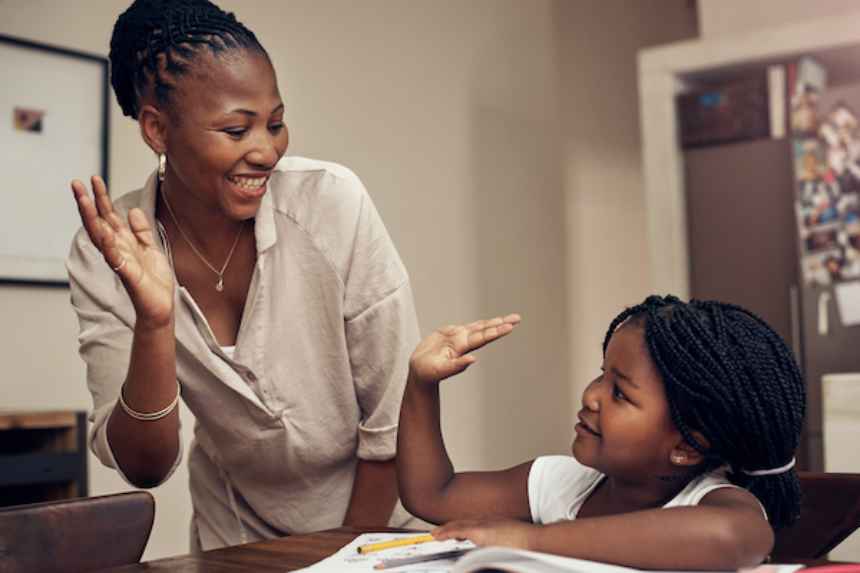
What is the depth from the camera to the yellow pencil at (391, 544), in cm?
79.9
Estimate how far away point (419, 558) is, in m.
0.721
